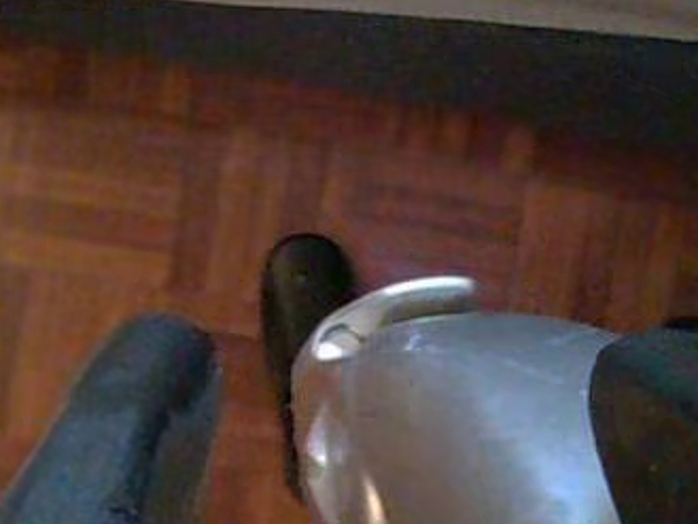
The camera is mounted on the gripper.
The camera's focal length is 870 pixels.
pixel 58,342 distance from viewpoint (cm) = 63.8
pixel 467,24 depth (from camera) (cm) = 41.0
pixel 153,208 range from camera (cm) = 64.2
